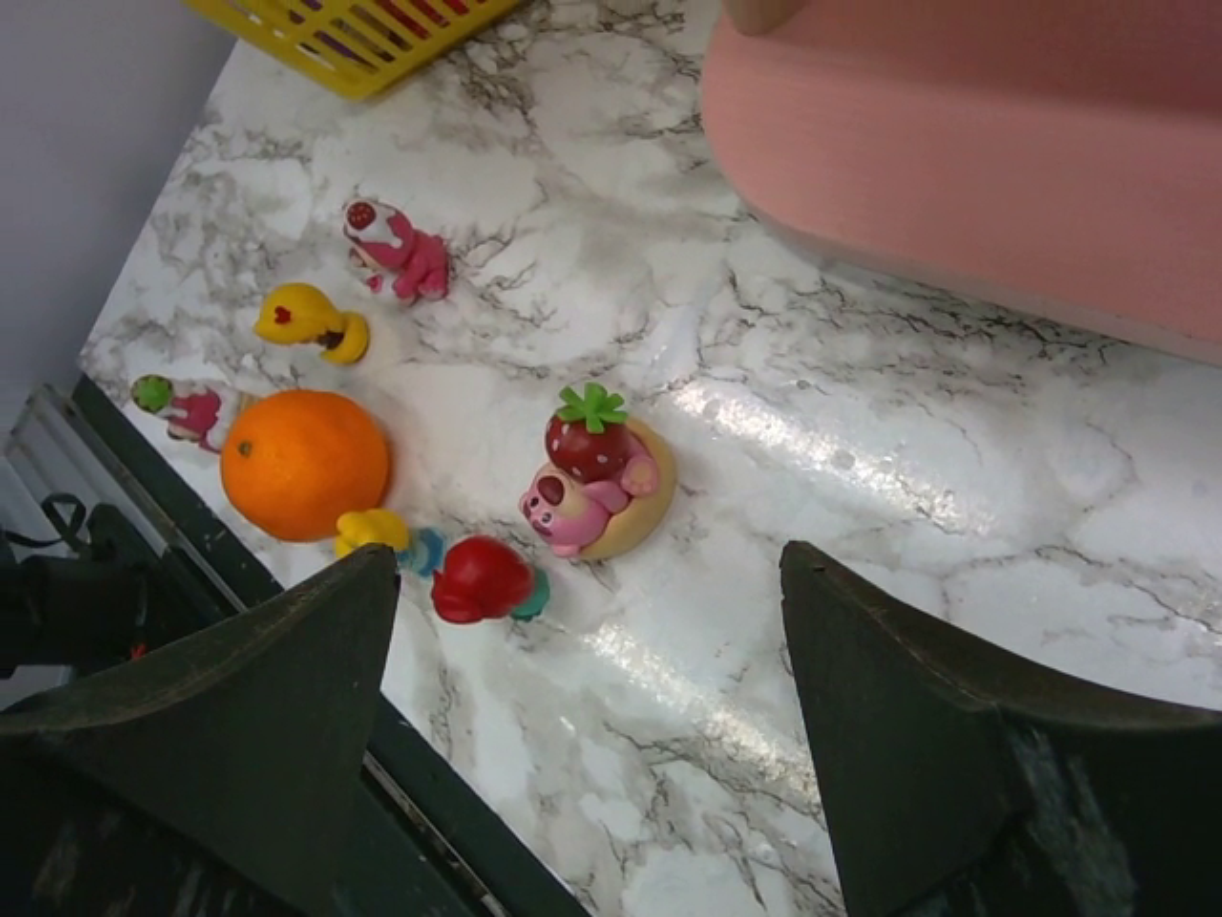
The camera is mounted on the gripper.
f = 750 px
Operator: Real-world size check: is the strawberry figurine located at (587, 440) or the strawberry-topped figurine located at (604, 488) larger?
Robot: the strawberry-topped figurine
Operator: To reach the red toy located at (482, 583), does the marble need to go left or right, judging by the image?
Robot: left
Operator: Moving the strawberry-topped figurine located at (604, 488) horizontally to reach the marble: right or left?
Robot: right
